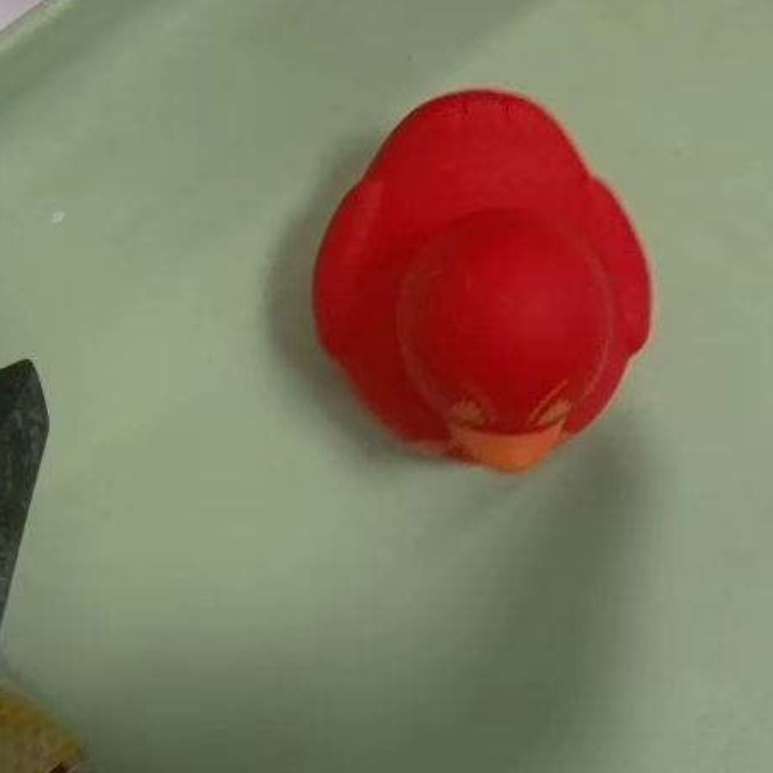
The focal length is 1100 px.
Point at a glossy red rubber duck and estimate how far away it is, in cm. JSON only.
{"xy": [480, 281], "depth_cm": 12.6}
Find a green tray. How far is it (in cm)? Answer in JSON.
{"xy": [535, 724], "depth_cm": 15.9}
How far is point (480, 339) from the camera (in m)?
0.126
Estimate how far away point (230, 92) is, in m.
0.171
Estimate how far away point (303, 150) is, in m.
0.170
